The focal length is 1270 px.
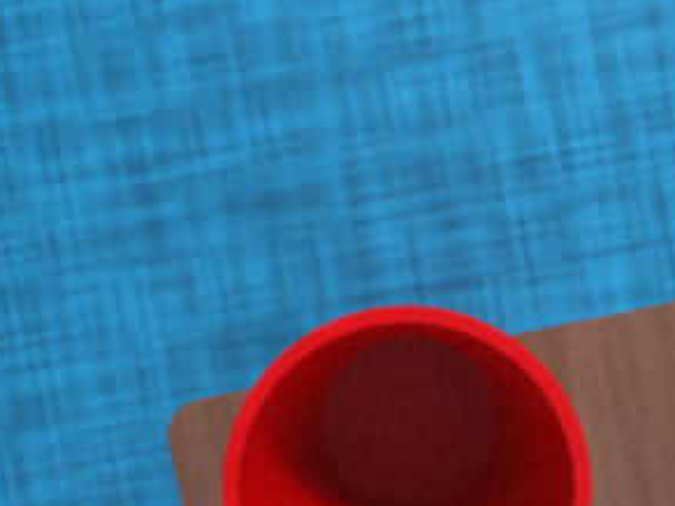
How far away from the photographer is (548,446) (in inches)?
9.70

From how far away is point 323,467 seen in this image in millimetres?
294

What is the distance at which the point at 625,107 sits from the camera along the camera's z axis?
11.88 inches

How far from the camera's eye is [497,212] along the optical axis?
305 millimetres

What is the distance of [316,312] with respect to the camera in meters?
0.308

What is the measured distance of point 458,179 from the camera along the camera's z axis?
1.000ft

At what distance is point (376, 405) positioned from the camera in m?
0.304

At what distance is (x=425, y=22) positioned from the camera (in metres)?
0.304
